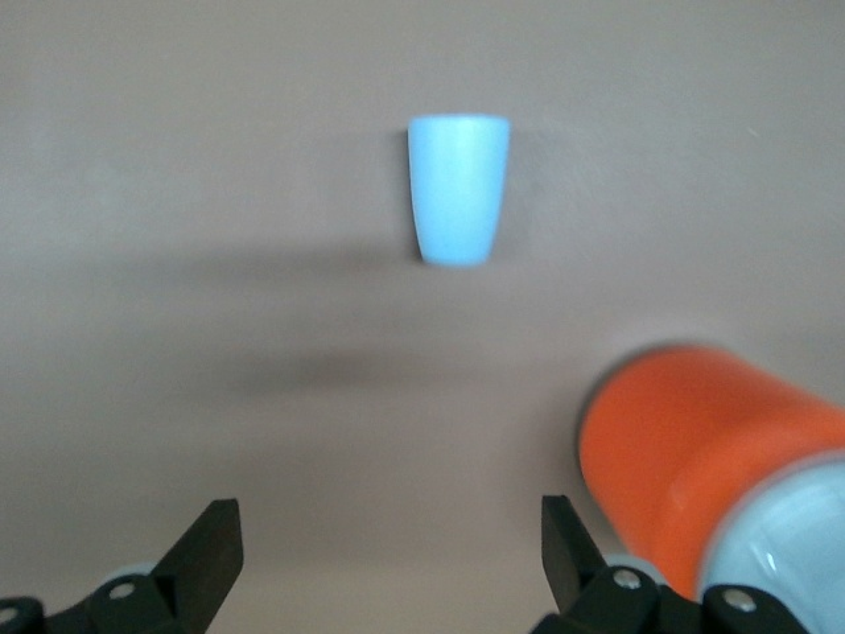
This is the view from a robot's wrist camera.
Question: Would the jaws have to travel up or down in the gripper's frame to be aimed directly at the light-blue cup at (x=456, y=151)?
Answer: up

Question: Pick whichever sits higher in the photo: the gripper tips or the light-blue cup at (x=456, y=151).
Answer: the light-blue cup at (x=456, y=151)

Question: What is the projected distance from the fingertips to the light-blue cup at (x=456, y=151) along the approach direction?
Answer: ~21.0 cm

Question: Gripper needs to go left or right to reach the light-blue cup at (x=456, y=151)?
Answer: right

